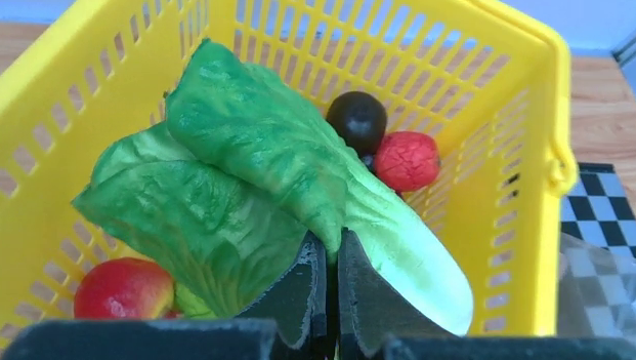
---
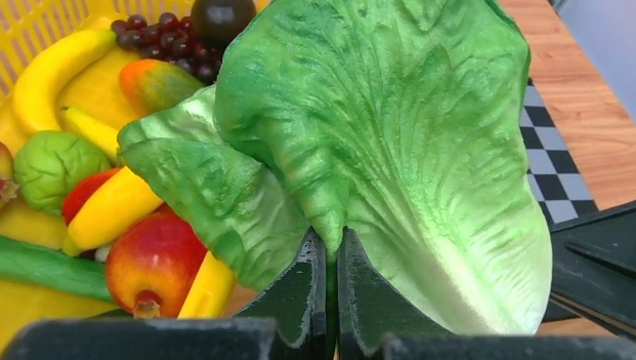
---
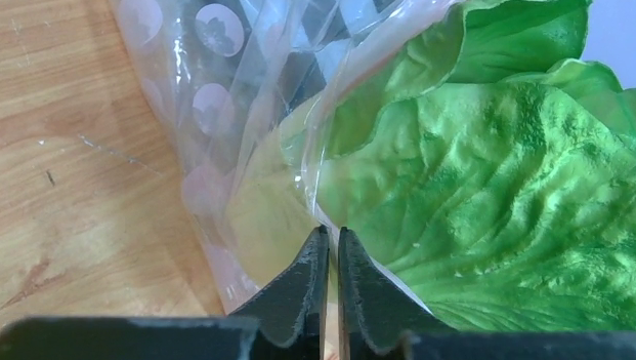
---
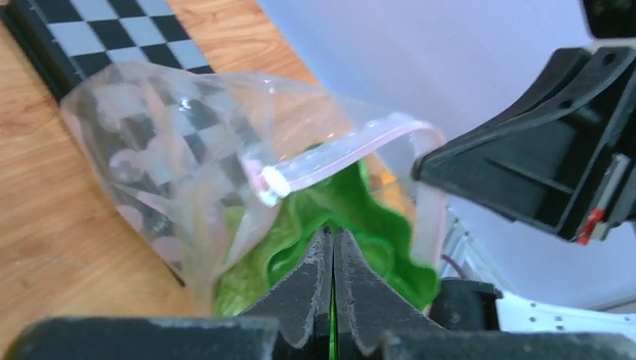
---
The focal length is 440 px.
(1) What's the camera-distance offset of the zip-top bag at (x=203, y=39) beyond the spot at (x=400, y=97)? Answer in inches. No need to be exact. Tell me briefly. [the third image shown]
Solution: 4 inches more distance.
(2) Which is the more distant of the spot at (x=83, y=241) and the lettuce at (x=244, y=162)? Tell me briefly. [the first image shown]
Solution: The spot at (x=83, y=241).
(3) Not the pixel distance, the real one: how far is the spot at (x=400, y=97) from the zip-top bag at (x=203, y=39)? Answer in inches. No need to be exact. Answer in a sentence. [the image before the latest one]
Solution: I'd say 5 inches.
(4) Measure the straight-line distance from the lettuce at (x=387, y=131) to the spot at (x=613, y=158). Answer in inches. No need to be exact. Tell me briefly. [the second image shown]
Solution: Roughly 24 inches.
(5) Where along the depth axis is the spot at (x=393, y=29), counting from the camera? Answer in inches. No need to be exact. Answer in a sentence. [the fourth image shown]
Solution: It's 26 inches away.
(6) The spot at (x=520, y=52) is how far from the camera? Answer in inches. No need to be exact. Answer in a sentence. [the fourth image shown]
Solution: That's 24 inches.
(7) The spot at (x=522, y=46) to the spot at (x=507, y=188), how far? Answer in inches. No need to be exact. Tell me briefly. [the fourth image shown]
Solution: Roughly 18 inches in a straight line.
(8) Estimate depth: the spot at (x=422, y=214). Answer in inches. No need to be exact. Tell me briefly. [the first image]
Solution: Somewhere near 18 inches.
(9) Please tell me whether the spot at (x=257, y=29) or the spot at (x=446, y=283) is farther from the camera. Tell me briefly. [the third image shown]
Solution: The spot at (x=257, y=29).
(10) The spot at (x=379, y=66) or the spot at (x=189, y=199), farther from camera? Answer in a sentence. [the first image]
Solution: The spot at (x=379, y=66) is deeper.
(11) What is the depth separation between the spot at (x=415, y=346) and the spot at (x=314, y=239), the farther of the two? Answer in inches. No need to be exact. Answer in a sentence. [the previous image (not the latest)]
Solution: The spot at (x=314, y=239) is 4 inches farther back.
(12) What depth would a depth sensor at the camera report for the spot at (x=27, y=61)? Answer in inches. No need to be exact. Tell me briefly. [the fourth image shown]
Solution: About 17 inches.
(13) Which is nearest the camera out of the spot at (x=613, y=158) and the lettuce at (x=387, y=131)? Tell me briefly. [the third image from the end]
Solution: Should be the lettuce at (x=387, y=131).
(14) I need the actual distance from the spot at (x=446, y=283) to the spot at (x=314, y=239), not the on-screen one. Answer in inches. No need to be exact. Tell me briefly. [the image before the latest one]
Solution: Close to 2 inches.
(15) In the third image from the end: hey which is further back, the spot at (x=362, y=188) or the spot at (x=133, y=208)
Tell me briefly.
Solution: The spot at (x=133, y=208), I'd say.
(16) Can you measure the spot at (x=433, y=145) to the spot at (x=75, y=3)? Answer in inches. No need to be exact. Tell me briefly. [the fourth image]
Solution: Best guess: 15 inches.
